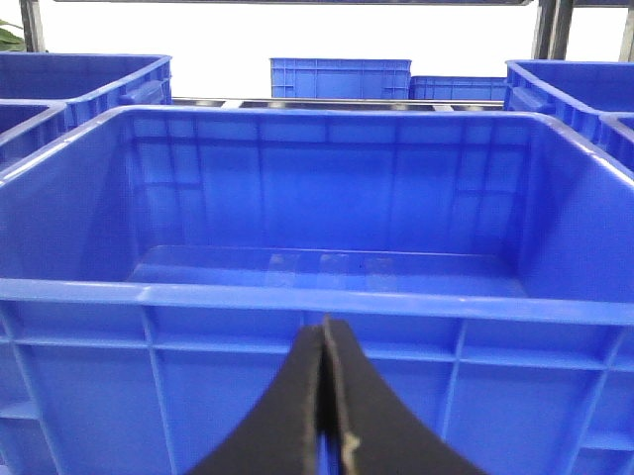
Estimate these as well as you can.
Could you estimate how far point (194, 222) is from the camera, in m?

0.547

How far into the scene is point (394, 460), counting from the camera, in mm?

63

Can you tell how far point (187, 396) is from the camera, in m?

0.239

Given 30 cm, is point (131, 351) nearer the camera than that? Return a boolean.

true

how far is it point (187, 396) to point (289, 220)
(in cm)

31.3

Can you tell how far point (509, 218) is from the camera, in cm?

51.4

